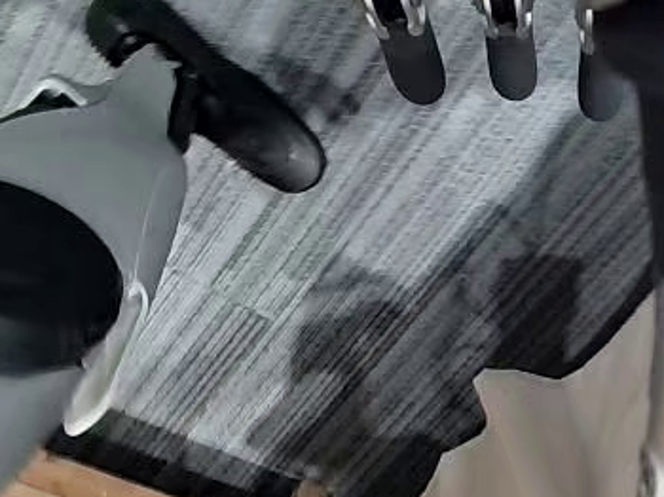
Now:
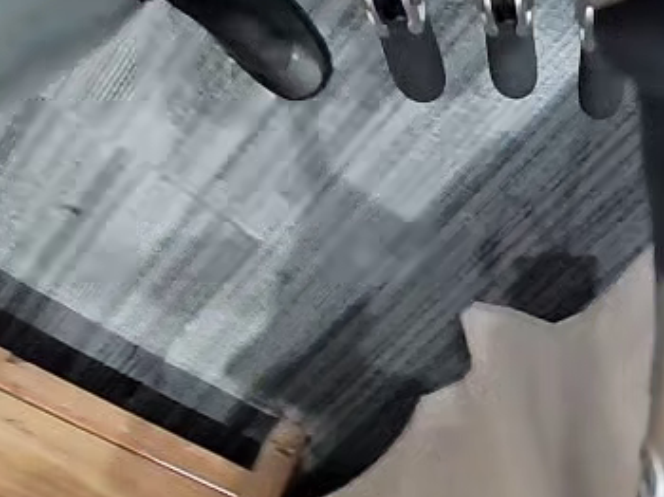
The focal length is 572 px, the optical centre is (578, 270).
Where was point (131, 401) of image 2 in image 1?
[157, 478]
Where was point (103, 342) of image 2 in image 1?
[126, 427]
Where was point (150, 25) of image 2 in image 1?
hidden
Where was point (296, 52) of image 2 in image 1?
[293, 151]
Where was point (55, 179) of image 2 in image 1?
hidden
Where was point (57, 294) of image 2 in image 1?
hidden
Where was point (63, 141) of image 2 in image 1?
hidden
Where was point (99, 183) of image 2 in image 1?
hidden
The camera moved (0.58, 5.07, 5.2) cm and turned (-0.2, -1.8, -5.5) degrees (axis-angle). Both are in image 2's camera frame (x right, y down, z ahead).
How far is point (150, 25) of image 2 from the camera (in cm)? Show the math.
Same point in image 1: hidden, so can't triangulate
Depth ≈ 50.7 cm
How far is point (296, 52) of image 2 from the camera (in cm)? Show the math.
Same point in image 1: (293, 151)
Lens distortion: small
Without the rotation = (293, 151) rotated by (0.2, 1.8, 5.5) degrees = (327, 125)
Parallax in y = 125 - 52 = 73 px
Pixels from centre = 125 - 270 = -145 px
Depth = (focal length × move down - pixels from centre × move ahead) / parallax = (572 × 5.07 - (-145) × 5.2) / 73 = (2900.04 - (-754)) / 73 = 3654.04 / 73 = 50.1 cm
